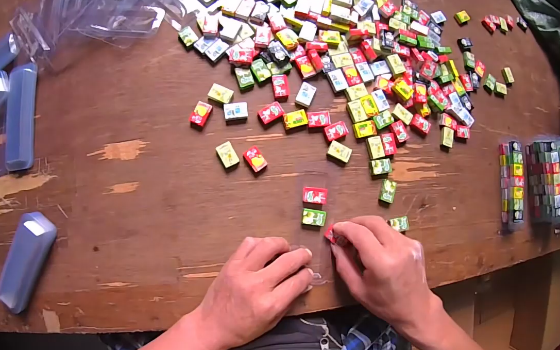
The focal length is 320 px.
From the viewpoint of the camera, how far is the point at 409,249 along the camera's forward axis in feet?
0.934

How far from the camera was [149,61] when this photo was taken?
1.117ft

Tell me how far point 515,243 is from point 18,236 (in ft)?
2.302

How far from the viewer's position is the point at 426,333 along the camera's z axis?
281mm

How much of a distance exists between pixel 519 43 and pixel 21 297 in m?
0.873

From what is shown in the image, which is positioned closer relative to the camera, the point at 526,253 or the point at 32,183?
the point at 32,183

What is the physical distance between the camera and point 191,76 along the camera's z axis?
1.140 ft

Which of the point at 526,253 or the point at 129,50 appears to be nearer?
the point at 129,50

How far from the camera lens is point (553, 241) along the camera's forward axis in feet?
1.356

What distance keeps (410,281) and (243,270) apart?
16.8 centimetres

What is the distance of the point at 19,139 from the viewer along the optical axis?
29.2cm

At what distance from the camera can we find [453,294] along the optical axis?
1.747 ft

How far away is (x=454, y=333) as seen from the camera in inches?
11.11

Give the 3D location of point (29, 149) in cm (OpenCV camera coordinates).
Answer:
(-30.4, -4.5, 30.1)

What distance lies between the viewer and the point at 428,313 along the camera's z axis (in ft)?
0.945

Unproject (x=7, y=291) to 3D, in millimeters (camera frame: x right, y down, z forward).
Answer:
(-341, 129, 268)

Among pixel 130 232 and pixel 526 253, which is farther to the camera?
pixel 526 253

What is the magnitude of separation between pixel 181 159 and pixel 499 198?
447 mm

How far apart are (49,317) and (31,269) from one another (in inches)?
3.04

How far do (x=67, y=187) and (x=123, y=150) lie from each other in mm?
87

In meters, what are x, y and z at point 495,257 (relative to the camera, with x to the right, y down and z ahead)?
(0.335, 0.111, 0.396)
